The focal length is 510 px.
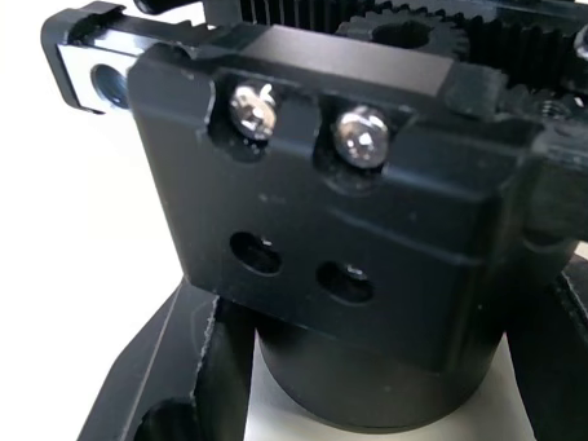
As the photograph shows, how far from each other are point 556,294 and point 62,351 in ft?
0.290

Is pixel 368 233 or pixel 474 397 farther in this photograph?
pixel 474 397

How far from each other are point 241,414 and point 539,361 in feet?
0.142

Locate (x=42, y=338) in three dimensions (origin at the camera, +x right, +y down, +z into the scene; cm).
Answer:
(-4.9, 2.3, 10.4)

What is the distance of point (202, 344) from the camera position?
6.5 centimetres

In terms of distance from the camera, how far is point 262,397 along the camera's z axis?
0.302 feet

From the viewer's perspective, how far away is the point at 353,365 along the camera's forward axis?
2.74 inches

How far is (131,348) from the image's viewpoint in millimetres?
66

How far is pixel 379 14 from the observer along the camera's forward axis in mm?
65

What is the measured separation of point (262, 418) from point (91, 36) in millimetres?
65

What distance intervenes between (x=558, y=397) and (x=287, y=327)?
38 mm

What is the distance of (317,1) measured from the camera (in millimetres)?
70

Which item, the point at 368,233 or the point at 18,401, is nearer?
the point at 368,233

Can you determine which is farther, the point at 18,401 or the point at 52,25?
the point at 18,401

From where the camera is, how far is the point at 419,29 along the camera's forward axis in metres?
0.061

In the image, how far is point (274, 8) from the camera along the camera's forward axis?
71 mm

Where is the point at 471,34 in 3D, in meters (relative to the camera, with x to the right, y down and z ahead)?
(0.022, -0.023, 0.062)

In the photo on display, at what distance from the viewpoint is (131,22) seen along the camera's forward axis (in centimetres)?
6.4

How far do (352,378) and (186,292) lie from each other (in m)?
0.026

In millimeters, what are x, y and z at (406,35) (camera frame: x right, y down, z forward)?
(14, -23, 62)
